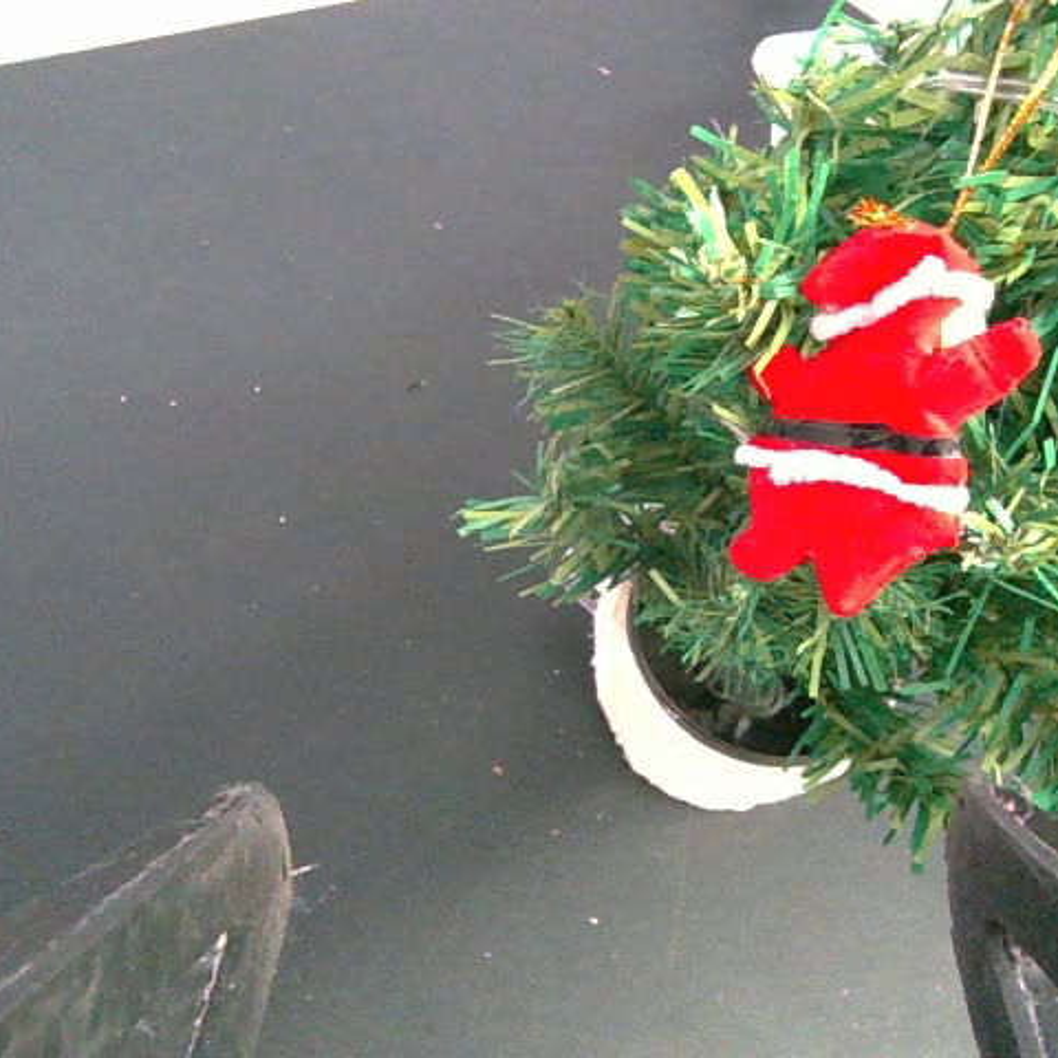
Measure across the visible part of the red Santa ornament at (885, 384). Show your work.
Physical span ≈ 4.9 cm
Edge pixels: (810, 558), (950, 237)
Span in pixels = √((950 - 810)² + (558 - 237)²) = 350 px
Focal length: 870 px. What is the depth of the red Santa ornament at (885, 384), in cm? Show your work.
Distance = focal length × physical span / span in pixels = 870 × 4.9 / 350 = 12.2 cm
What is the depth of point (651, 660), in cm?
31.7
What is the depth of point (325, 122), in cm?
51.8
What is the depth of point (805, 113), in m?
0.149
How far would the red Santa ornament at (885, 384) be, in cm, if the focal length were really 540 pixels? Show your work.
Distance = focal length × physical span / span in pixels = 540 × 4.9 / 350 = 7.6 cm
